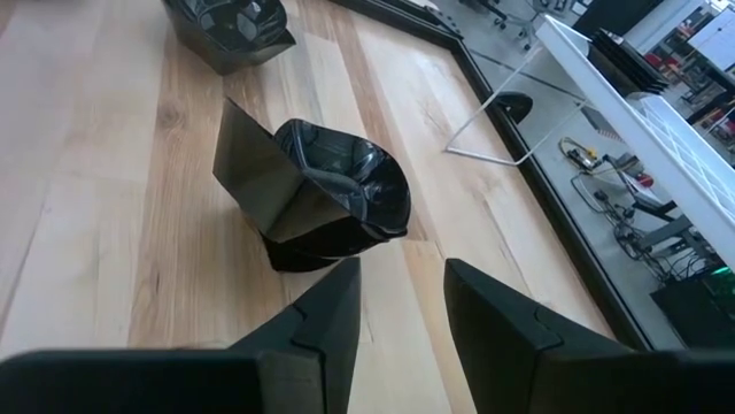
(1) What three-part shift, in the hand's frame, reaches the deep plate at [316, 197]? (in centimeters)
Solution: Travel 3.3cm to the left, 0.3cm up and 5.7cm forward.
